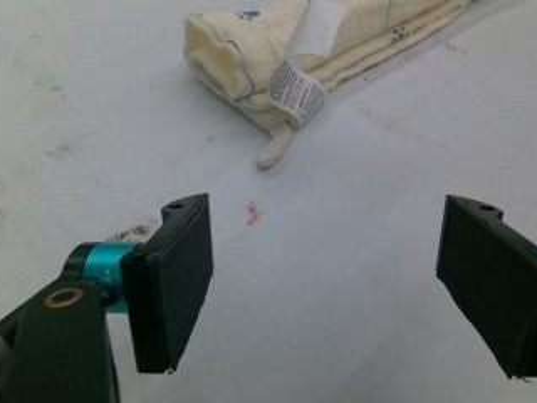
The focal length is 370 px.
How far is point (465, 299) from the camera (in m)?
0.089
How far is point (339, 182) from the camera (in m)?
0.180
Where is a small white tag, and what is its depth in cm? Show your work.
Pixel: (296, 91)
Edge pixels: (279, 106), (310, 75)
Size in the image = √((310 − 279)² + (106 − 75)²) = 44 px
Physical size ≈ 2.1 cm
Distance = focal length × physical size ÷ size in the image = 370 × 2.1 ÷ 44 = 17.7 cm
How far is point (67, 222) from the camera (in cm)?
16.3
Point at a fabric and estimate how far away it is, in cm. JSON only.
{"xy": [237, 41], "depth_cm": 18.3}
